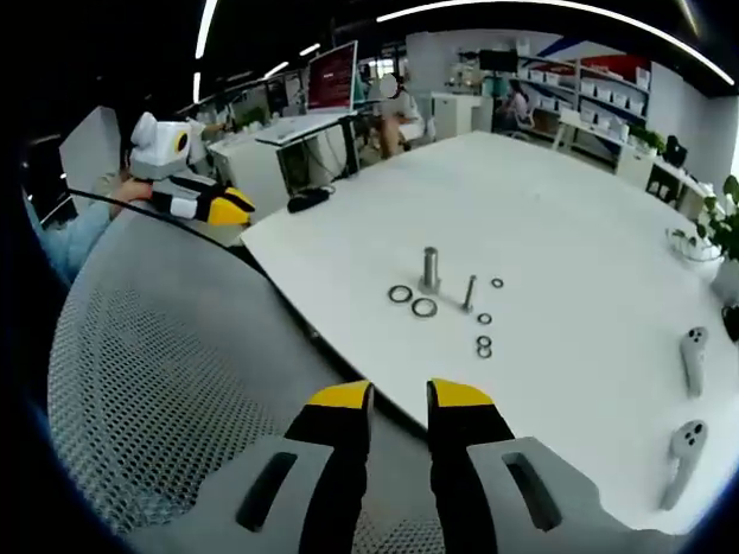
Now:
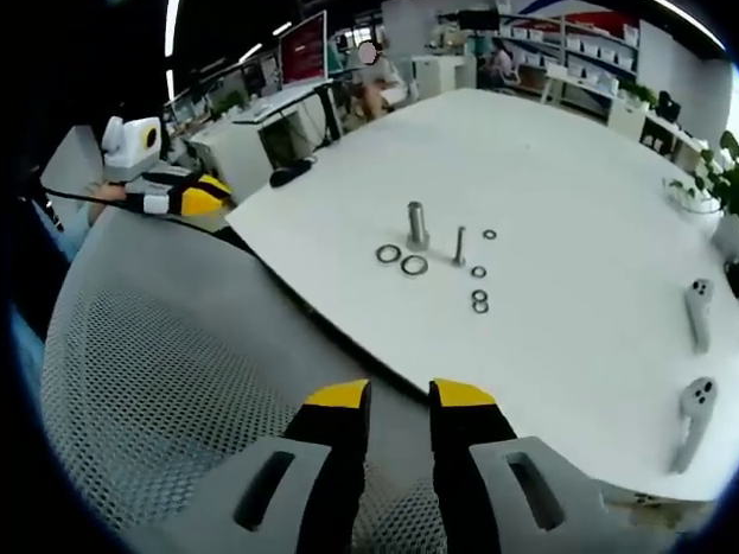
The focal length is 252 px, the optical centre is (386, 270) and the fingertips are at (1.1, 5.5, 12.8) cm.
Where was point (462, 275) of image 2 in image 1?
[469, 320]
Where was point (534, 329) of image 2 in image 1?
[533, 375]
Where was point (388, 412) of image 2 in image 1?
[390, 444]
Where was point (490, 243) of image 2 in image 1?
[497, 291]
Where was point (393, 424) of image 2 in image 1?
[392, 455]
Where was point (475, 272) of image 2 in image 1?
[481, 318]
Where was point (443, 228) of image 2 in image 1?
[453, 274]
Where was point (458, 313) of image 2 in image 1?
[463, 357]
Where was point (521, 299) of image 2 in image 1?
[523, 347]
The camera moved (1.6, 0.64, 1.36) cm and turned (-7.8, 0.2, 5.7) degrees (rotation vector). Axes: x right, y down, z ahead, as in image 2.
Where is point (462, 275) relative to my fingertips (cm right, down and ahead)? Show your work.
In image 1: (469, 320)
Lens distortion: small
Corrected for the turn = (469, 320) rotated by (7.8, -0.2, -5.7) degrees = (470, 277)
Parallax in x = 470 − 462 = 8 px, too small to triangulate
Estimated depth ≈ 30.0 cm
Right of the camera ≈ 9.3 cm
Down from the camera ≈ 0.6 cm
Offset = (right, down, depth) − fingertips = (9.3, 0.6, 30.0) − (1.1, 5.5, 12.8) = (8.2, -4.9, 17.2) cm
Would closing now pinch that exact spot? no
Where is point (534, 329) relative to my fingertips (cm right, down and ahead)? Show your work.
In image 1: (533, 375)
Lens distortion: too large to triangulate
Estimated depth ≈ 23.9 cm
Right of the camera ≈ 16.3 cm
Down from the camera ≈ 6.5 cm
Offset = (right, down, depth) − fingertips = (16.3, 6.5, 23.9) − (1.1, 5.5, 12.8) = (15.2, 1.0, 11.1) cm
Would closing now pinch that exact spot? no
